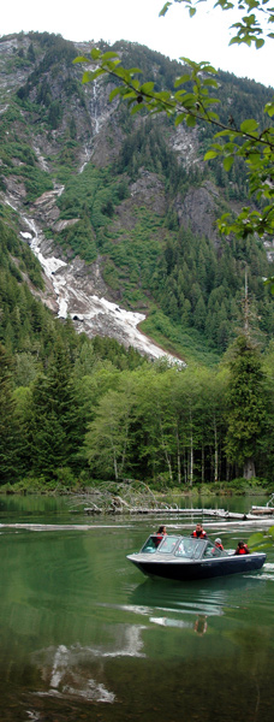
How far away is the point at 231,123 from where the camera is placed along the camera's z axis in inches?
203

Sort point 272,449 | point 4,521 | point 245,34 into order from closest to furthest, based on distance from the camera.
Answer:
1. point 245,34
2. point 4,521
3. point 272,449

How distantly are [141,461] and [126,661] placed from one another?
58.0m

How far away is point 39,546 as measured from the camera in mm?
25453

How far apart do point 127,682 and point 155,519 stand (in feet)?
92.3

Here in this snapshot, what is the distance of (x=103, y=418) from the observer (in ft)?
212

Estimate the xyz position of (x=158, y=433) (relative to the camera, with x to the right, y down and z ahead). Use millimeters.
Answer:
(2475, 8558, 67062)

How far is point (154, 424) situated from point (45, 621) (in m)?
53.6

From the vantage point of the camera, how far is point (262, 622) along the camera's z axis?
14320mm

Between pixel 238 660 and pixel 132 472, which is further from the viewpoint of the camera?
pixel 132 472

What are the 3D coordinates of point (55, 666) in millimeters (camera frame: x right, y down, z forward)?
(-1494, 5610, 10492)

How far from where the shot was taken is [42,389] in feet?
242

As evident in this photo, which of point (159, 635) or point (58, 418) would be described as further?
point (58, 418)

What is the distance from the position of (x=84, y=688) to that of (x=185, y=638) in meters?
3.90

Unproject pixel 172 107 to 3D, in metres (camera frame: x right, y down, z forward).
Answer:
(0.31, -2.23, 5.02)

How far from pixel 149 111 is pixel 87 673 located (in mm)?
9282

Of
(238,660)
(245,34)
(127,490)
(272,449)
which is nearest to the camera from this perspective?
(245,34)

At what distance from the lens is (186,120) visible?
16.7 feet

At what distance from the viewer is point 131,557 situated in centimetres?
1873

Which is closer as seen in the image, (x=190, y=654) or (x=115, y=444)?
(x=190, y=654)

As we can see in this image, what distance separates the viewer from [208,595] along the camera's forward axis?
17.6 m

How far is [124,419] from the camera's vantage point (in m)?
64.5

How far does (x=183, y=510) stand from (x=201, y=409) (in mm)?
28690
